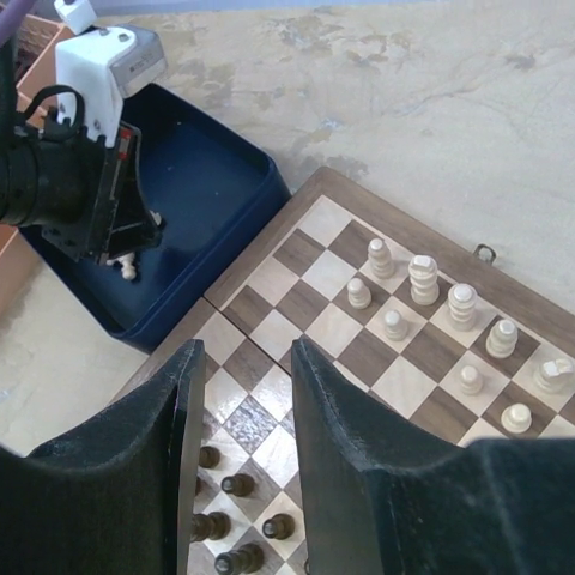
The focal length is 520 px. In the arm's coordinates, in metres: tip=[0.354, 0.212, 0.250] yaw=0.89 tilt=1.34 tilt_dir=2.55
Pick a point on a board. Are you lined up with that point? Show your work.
Board: pixel (273, 302)
Going straight down, the gripper lands at: (374, 454)
Gap right in the image ≈ -0.059 m
Gap up in the image ≈ 0.108 m
Image right, in the arm's axes = (cos(yaw), sin(yaw)) = (cos(0.89), sin(0.89)) = (0.629, 0.777)
Image up, in the arm's axes = (-sin(yaw), cos(yaw)) = (-0.777, 0.629)
Move = gap right * image right + gap up * image up = -0.059 * (0.629, 0.777) + 0.108 * (-0.777, 0.629) = (-0.121, 0.022) m
New position = tip + move = (0.354, 0.212) + (-0.121, 0.022) = (0.233, 0.234) m
Length of the move = sqrt((-0.121)^2 + 0.022^2) = 0.123 m
Lined up (within 0.02 m)? 0.123 >= 0.02, so no
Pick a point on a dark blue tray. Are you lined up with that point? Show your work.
Dark blue tray: pixel (212, 186)
Going straight down, the gripper lands at: (374, 454)
Gap right in the image ≈ -0.120 m
Gap up in the image ≈ 0.241 m
Image right, in the arm's axes = (cos(yaw), sin(yaw)) = (cos(0.89), sin(0.89)) = (0.629, 0.777)
Image up, in the arm's axes = (-sin(yaw), cos(yaw)) = (-0.777, 0.629)
Move = gap right * image right + gap up * image up = -0.120 * (0.629, 0.777) + 0.241 * (-0.777, 0.629) = (-0.263, 0.058) m
New position = tip + move = (0.354, 0.212) + (-0.263, 0.058) = (0.091, 0.270) m
Length of the move = sqrt((-0.263)^2 + 0.058^2) = 0.269 m
Lined up (within 0.02 m)? 0.269 >= 0.02, so no
